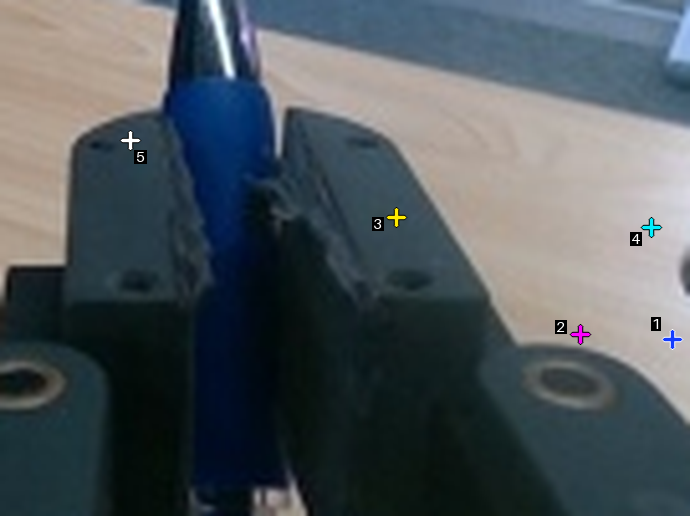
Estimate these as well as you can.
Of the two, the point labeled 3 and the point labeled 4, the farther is the point labeled 4.
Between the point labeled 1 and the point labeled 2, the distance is 2.8 cm.
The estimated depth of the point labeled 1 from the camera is 38.3 cm.
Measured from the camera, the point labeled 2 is 38.1 cm away.
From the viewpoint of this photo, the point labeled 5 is 10.0 cm away.
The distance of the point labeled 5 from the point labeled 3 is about 2.7 cm.
